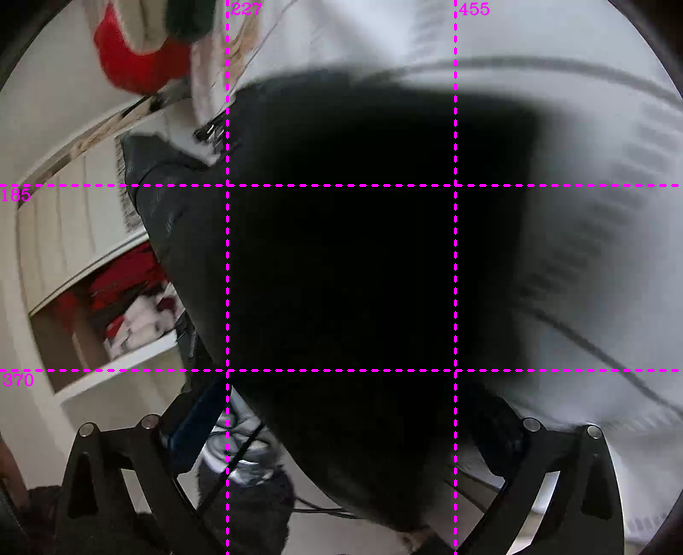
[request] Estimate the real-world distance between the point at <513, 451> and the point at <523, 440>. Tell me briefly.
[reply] ~0.2 inches
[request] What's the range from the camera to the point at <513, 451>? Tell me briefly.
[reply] 1.9 inches or so.
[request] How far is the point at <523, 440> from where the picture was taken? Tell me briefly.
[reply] I'd say 2.0 inches.
